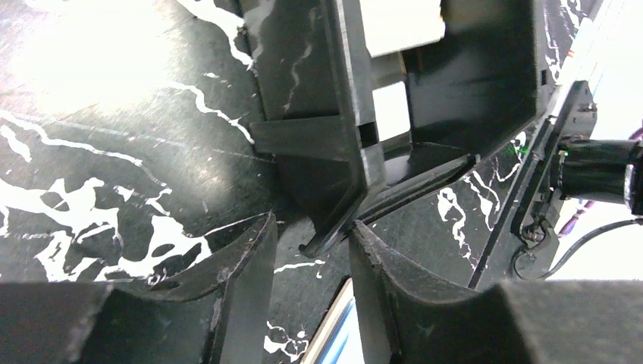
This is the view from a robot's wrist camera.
Prompt: camera to the spot at (x=236, y=202) distance pls
(in cm) Reply in plain English.
Response: Around 15.7 centimeters.

Prompt: how far away is the spot at (x=296, y=105) from the camera in this shot
(in cm) Reply in plain English.
Response: Approximately 12.2 centimeters.

Prompt: Let me know the depth of the spot at (x=205, y=195). (in cm) Reply in plain English.
Response: The depth is 14.9 centimeters.

